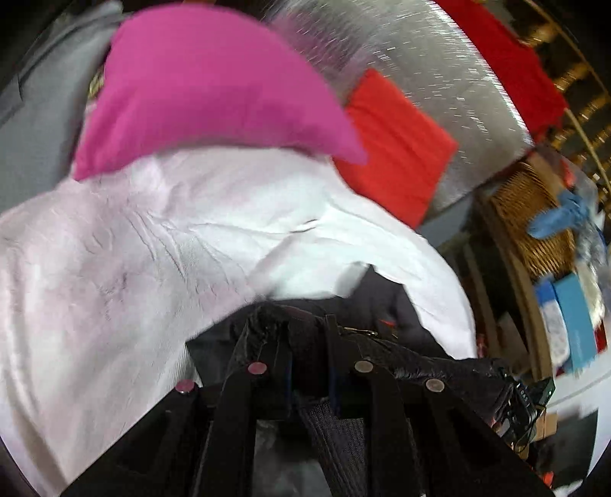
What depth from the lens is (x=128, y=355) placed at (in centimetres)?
15.7

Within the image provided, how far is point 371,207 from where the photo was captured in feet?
1.739

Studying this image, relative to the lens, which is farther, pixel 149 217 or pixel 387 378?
pixel 149 217

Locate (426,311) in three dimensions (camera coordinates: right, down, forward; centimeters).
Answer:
(27.6, 11.1, 47.5)

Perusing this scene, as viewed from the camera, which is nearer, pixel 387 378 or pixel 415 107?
pixel 387 378

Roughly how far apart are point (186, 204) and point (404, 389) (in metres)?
0.316

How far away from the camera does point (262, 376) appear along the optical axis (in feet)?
0.229

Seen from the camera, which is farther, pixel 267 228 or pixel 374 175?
pixel 374 175

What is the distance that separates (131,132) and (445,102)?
870 millimetres

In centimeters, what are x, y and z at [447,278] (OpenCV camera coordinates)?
(45.8, 5.0, 65.6)

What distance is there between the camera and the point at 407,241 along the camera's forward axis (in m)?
0.571

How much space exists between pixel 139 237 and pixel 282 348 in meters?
0.230

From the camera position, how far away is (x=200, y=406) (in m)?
0.061

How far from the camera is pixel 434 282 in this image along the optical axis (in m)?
0.570

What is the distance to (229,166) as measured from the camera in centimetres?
30.9

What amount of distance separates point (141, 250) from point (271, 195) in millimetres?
207

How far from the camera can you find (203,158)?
0.293 m

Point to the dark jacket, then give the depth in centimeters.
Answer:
(386,306), 35.7 centimeters
